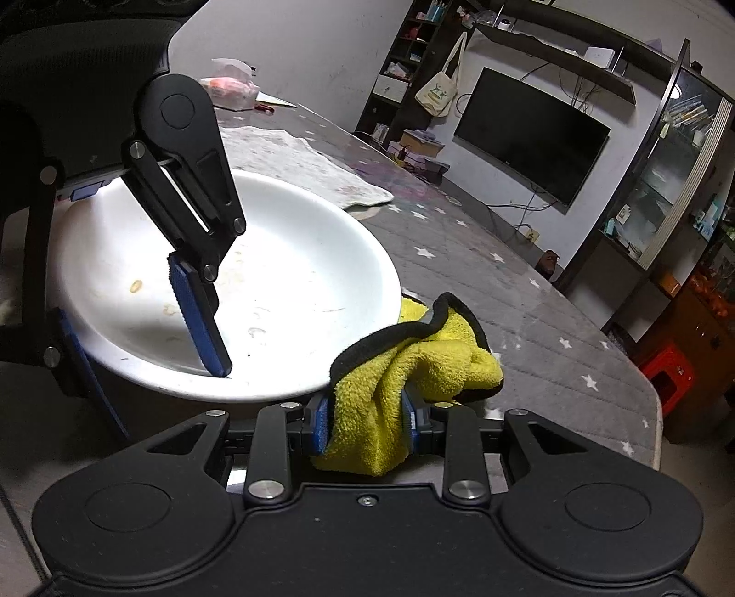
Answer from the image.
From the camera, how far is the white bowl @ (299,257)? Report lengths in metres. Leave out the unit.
0.238
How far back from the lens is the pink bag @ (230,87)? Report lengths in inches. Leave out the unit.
22.7
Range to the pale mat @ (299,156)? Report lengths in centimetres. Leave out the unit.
49.8
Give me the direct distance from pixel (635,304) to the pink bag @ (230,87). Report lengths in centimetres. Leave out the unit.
222.7
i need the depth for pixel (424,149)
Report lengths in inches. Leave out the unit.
94.9
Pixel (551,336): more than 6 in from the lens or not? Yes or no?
yes
